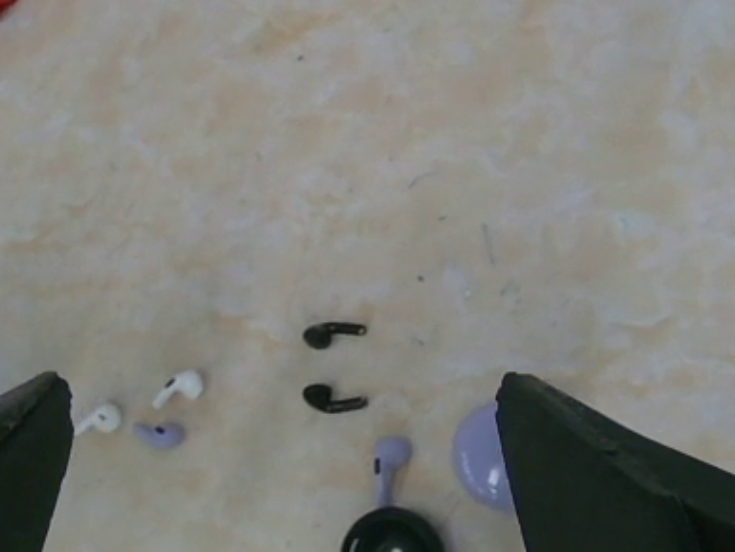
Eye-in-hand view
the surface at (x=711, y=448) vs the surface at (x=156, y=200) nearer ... surface at (x=711, y=448)
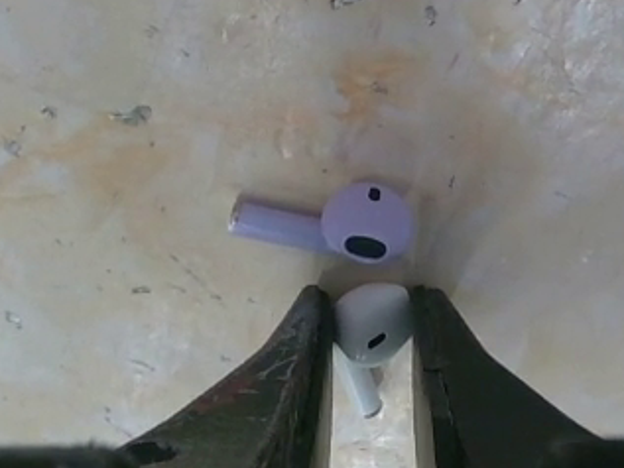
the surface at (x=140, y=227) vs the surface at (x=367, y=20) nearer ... surface at (x=367, y=20)
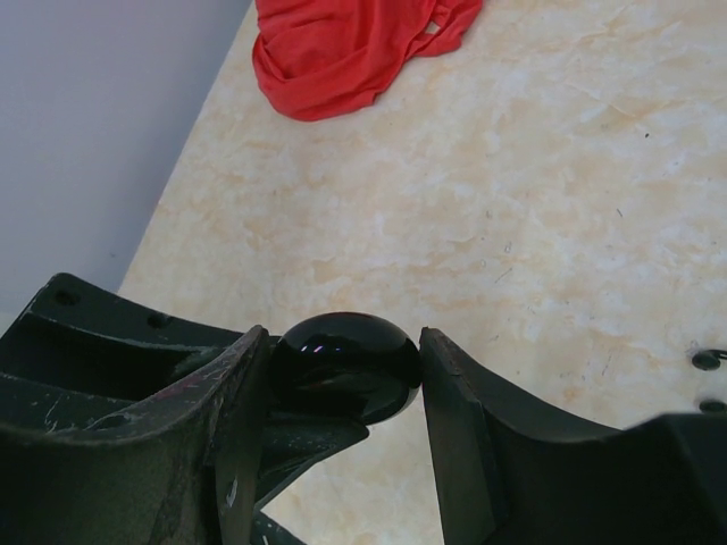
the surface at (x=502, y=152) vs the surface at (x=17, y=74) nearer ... surface at (x=502, y=152)
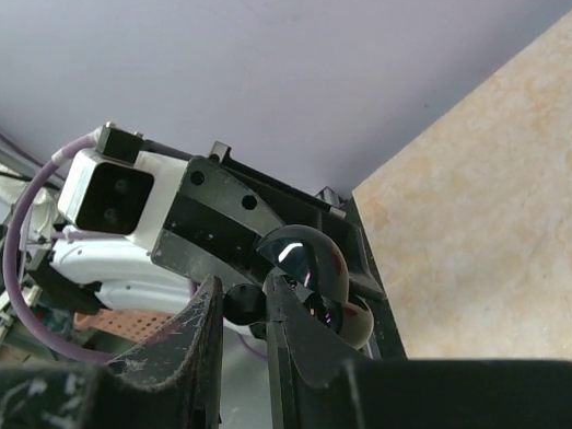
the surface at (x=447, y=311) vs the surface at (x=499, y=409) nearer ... surface at (x=499, y=409)
